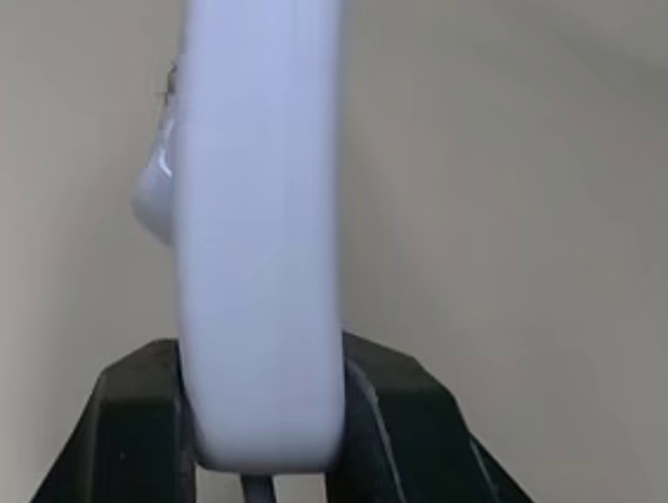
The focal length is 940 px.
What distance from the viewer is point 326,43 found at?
8.2 centimetres

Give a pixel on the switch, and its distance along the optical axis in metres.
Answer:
[256, 140], 0.079 metres

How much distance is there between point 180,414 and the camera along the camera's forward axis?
0.075m

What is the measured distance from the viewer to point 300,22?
0.267ft

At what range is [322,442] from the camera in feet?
0.256

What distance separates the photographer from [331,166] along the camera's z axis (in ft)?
0.265

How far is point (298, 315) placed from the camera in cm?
7.8

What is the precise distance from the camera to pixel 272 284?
0.255 ft

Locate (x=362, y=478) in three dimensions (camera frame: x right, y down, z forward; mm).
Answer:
(2, 18, 74)

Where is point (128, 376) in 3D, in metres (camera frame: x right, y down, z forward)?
(-0.018, 0.011, 0.081)

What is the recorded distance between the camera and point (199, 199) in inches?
3.08

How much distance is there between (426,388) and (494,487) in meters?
0.011
